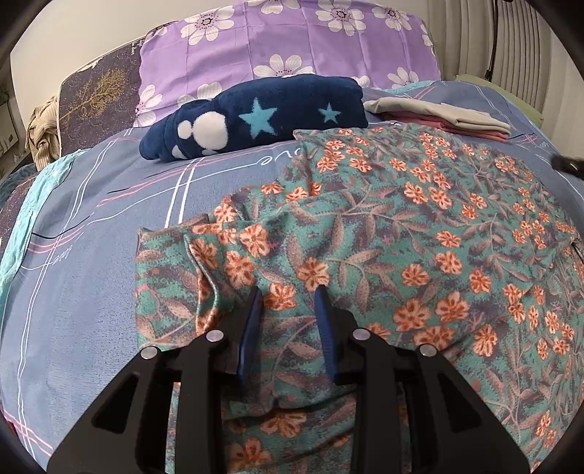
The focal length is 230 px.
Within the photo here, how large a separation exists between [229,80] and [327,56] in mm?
410

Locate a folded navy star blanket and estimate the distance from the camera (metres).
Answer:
(256, 117), 0.264 metres

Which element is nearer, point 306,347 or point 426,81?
point 306,347

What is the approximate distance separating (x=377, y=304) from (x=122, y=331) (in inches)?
6.11

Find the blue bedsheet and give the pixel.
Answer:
(91, 233)

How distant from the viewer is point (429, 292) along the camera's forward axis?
10.0cm

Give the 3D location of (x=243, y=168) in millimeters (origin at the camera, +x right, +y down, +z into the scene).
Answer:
(-45, -67, 210)

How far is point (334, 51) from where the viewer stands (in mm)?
679

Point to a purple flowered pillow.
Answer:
(285,40)

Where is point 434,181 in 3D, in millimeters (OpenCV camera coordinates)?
(130, -50, 167)

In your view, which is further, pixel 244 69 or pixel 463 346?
pixel 244 69

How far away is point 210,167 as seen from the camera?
226 millimetres

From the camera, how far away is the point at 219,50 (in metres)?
0.61

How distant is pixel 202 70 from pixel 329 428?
981 millimetres

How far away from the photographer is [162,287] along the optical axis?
109 mm

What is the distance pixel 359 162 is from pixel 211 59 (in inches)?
33.18

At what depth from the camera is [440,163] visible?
0.614ft

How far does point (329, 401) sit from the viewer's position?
73mm

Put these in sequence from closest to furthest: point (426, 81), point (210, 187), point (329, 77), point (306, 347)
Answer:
1. point (306, 347)
2. point (210, 187)
3. point (329, 77)
4. point (426, 81)

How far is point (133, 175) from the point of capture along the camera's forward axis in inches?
11.76
